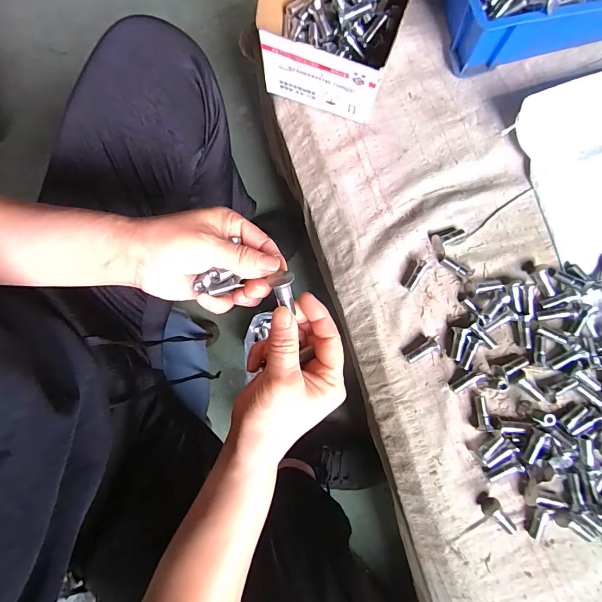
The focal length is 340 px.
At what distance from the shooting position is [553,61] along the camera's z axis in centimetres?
41.8

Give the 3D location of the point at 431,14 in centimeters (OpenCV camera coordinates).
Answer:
(16.5, -36.1, 43.3)

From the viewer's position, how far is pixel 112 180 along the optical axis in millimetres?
364

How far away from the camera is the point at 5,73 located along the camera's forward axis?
2.545 ft

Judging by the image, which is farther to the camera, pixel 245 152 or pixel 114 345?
pixel 245 152

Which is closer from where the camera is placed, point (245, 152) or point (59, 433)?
point (59, 433)

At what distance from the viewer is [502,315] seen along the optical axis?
376 millimetres

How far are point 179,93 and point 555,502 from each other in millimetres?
561

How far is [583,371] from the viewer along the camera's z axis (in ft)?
1.185

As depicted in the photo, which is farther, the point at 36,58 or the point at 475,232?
the point at 36,58

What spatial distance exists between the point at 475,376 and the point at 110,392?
36.6 centimetres

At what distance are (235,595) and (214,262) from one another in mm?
234

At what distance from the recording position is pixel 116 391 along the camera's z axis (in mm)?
330

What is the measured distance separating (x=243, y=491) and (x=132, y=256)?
0.583 ft

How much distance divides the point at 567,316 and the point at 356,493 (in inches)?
19.03

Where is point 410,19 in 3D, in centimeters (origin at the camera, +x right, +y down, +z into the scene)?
(13.8, -35.4, 43.2)

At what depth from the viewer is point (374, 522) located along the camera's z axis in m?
0.643

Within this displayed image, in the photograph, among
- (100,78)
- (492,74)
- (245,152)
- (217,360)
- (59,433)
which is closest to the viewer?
(59,433)

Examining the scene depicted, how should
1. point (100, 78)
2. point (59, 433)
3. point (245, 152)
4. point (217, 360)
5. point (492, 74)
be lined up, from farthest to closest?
point (245, 152) → point (217, 360) → point (492, 74) → point (100, 78) → point (59, 433)

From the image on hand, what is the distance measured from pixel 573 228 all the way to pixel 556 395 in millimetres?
191

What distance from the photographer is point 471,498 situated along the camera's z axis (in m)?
0.360

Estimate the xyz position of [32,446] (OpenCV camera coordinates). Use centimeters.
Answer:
(-15.8, 8.5, 20.2)

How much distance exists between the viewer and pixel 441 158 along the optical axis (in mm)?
405
